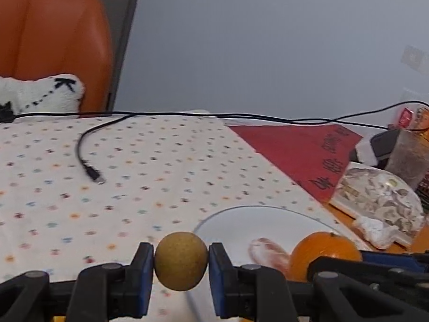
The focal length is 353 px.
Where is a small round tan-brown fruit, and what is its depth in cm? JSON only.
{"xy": [181, 262], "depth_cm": 14.7}
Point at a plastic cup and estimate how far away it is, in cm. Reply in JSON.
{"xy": [409, 159], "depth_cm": 48.2}
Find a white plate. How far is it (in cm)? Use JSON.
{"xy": [233, 218], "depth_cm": 31.9}
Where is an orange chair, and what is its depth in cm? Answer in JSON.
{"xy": [21, 41], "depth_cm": 75.1}
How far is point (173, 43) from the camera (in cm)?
146.6
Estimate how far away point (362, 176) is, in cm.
44.1
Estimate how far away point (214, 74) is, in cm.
128.8
